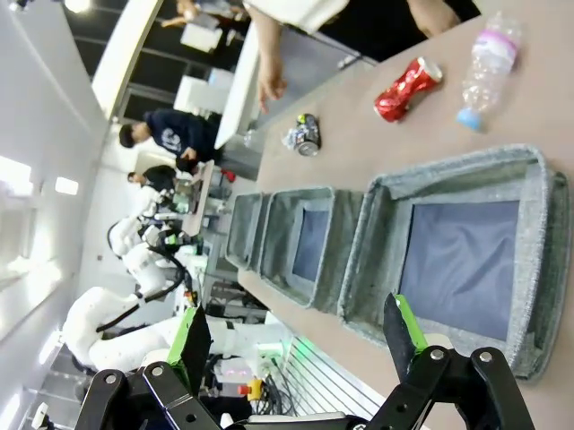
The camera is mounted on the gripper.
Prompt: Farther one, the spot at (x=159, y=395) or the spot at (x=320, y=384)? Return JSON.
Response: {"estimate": "spot at (x=320, y=384)"}

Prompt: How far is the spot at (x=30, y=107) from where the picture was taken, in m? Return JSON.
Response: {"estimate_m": 2.19}

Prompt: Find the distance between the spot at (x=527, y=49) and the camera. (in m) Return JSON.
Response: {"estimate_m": 0.29}

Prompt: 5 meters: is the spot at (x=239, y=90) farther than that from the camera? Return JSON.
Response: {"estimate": false}

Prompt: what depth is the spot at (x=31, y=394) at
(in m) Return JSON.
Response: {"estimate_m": 2.46}

